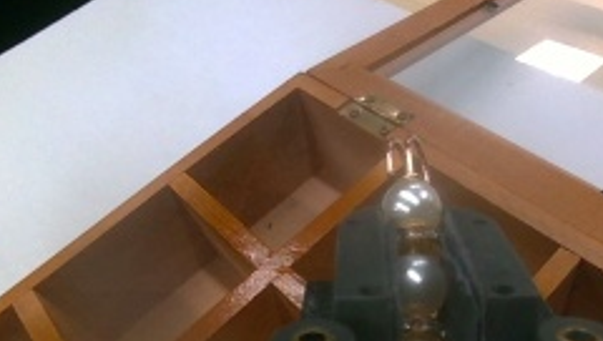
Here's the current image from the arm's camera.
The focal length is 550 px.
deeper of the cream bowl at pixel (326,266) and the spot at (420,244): Can't see any cream bowl
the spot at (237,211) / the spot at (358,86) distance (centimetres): 7.2
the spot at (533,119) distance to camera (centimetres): 23.5
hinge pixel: (373,111)
